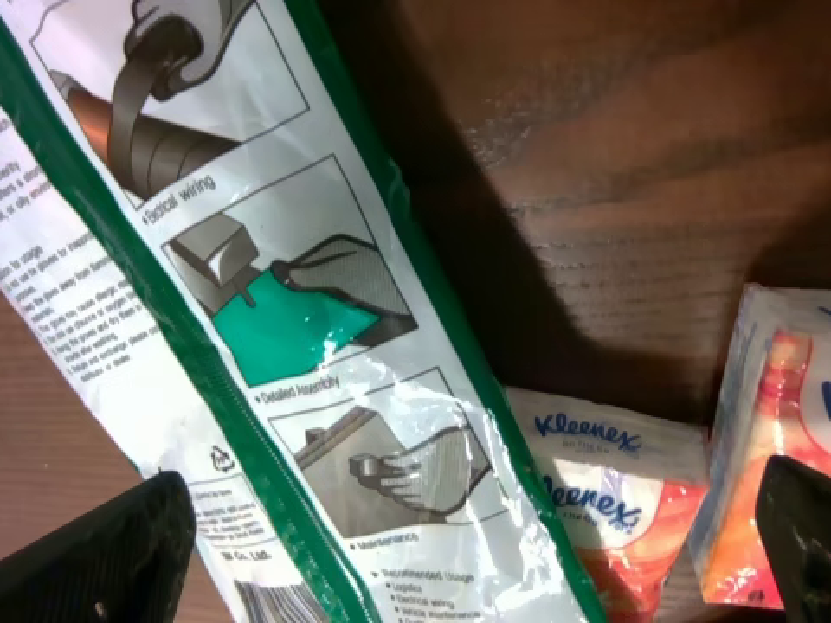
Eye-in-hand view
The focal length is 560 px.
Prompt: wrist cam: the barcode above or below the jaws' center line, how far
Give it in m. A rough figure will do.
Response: down 0.08 m

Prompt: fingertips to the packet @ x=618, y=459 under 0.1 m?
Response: yes

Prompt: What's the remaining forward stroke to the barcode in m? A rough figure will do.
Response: 0.05 m

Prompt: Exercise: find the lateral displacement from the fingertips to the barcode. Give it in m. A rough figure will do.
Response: left 0.06 m

